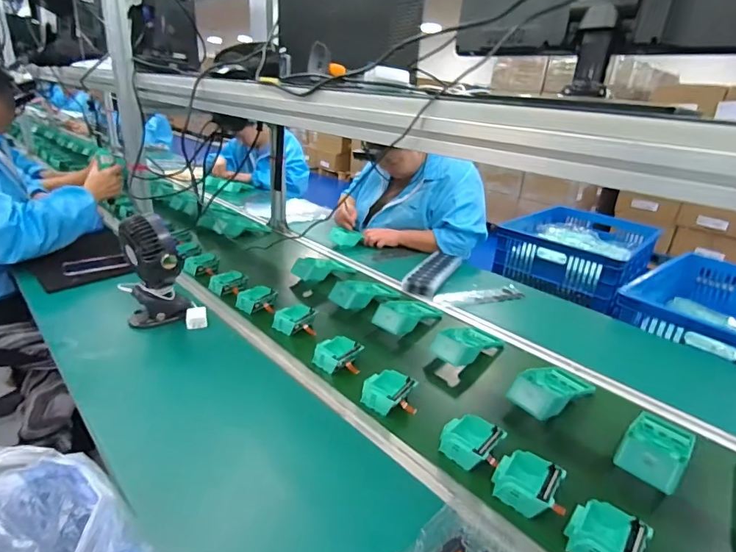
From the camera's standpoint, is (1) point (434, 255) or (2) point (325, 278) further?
(1) point (434, 255)

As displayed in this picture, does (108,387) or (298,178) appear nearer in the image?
(108,387)

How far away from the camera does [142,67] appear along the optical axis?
4.150 ft

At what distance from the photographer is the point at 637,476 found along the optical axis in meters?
0.605

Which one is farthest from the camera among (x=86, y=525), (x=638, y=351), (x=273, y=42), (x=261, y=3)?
(x=261, y=3)

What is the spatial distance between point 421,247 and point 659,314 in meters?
0.733

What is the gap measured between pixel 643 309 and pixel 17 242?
1717 mm

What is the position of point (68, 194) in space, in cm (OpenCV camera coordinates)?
(-85.9, -23.4, 124.1)

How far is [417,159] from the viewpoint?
4.968ft

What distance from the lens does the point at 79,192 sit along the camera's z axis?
4.149ft

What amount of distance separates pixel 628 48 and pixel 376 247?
106.7cm

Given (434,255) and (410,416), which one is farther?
(434,255)

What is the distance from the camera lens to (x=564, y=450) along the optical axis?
679mm

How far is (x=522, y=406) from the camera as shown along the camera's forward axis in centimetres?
74.7

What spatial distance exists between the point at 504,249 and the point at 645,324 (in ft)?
2.240

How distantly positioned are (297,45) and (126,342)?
80.6cm

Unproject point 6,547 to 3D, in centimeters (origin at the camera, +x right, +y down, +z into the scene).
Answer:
(-37.0, 27.8, 44.4)

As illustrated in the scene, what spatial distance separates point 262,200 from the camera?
2.038 meters

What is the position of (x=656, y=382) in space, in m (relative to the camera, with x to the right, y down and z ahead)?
(0.821, 0.303, 1.189)

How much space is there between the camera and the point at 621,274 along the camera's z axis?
1590 mm

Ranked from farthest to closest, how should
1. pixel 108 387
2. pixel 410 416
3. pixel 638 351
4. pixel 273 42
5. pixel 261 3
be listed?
pixel 261 3 > pixel 638 351 > pixel 273 42 > pixel 108 387 > pixel 410 416

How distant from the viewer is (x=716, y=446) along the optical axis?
2.349 feet

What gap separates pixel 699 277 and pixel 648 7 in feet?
5.501
